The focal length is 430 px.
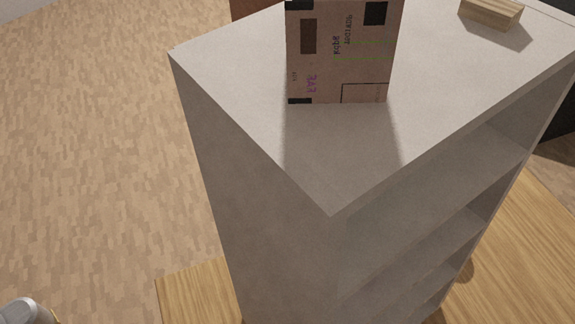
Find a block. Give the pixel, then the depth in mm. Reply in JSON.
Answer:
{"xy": [492, 13], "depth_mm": 346}

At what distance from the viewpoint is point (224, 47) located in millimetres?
347

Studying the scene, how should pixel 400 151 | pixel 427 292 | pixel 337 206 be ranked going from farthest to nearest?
1. pixel 427 292
2. pixel 400 151
3. pixel 337 206

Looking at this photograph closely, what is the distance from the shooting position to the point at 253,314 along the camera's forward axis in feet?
2.074

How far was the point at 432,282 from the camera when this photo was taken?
0.638 meters

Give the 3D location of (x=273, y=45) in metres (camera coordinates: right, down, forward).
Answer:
(-0.012, -0.093, 0.347)

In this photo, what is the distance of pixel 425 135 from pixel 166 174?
70.23 inches

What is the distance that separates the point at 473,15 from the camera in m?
0.358

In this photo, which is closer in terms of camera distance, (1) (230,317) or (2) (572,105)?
(1) (230,317)

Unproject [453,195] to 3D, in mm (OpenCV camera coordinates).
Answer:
(157, 31, 410)

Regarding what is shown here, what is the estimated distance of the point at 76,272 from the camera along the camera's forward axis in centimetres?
164.2

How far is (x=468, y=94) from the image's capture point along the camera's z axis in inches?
11.88

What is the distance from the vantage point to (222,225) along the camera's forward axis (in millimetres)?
502

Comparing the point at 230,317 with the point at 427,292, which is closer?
the point at 427,292

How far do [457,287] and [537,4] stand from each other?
1.830ft

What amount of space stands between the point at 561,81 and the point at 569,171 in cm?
180.7

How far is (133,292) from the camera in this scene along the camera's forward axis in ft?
5.192

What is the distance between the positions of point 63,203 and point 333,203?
1.894 m
